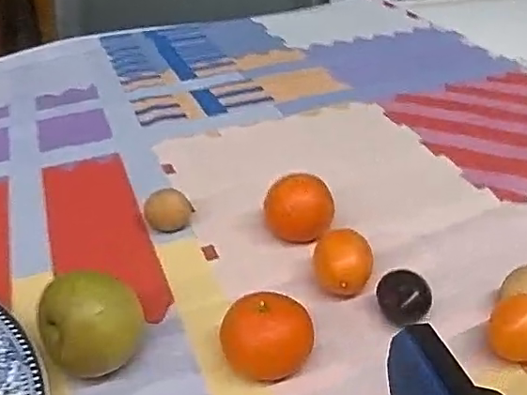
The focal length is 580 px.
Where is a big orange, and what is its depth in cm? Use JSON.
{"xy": [265, 331], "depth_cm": 23.2}
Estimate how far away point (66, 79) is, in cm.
57.9
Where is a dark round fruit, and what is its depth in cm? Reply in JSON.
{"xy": [406, 297], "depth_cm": 25.0}
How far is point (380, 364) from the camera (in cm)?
24.1
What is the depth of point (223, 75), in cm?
54.8
